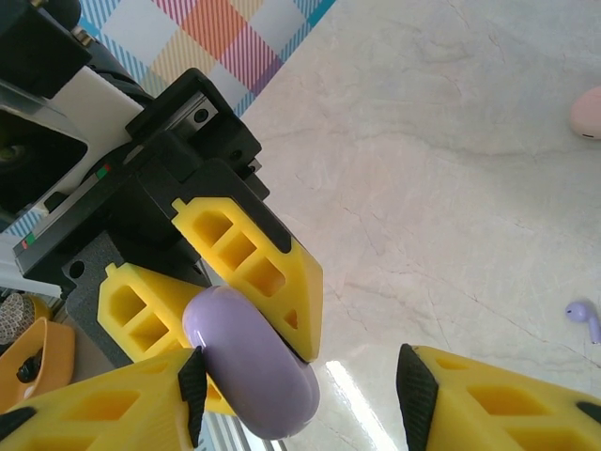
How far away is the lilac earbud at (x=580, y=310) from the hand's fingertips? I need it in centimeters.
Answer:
About 29.7 cm
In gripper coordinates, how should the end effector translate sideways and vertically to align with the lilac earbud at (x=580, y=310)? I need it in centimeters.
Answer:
Right by 22.1 cm / down by 11.3 cm
